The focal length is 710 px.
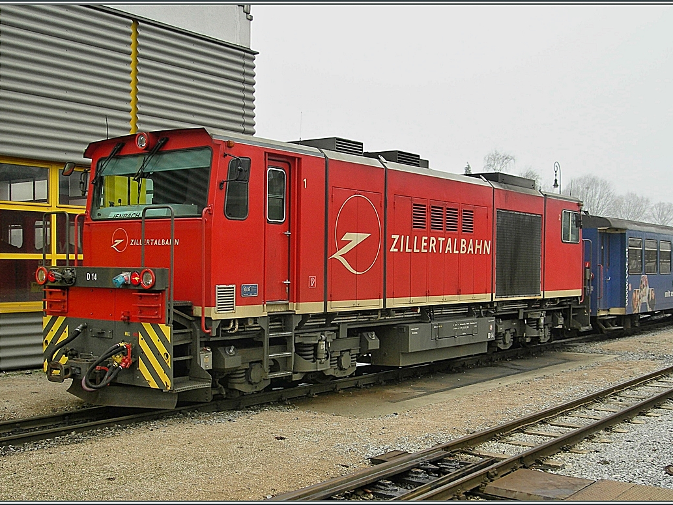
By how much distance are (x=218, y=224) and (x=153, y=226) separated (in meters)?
0.98

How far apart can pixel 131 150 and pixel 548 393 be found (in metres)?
6.99

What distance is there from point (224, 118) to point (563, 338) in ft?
34.4

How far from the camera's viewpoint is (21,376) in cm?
1173

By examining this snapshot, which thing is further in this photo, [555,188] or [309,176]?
[555,188]

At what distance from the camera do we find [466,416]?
9068 millimetres

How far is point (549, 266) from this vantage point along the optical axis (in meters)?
15.1

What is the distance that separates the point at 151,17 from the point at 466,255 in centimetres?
788

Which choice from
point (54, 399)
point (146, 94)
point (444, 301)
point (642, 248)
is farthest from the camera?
point (642, 248)

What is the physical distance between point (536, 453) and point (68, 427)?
495 cm

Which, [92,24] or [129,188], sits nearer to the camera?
[129,188]

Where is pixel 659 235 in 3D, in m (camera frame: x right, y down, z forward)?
(10.01, -0.52, 21.97)

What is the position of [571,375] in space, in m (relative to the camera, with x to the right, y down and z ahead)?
(4.18, 2.19, 12.62)

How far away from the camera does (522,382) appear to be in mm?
11871

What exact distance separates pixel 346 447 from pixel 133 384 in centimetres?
256

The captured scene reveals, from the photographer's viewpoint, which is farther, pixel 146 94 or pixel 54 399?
pixel 146 94

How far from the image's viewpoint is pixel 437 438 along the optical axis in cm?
785

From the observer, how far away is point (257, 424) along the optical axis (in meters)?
8.32

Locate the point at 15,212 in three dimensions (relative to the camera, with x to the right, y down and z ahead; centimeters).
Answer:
(-559, -69, 1238)

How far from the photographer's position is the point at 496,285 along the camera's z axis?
13.5m

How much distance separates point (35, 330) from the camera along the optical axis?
492 inches

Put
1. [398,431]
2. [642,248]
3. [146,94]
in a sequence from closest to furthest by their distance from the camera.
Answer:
[398,431], [146,94], [642,248]

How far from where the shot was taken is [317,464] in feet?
22.0
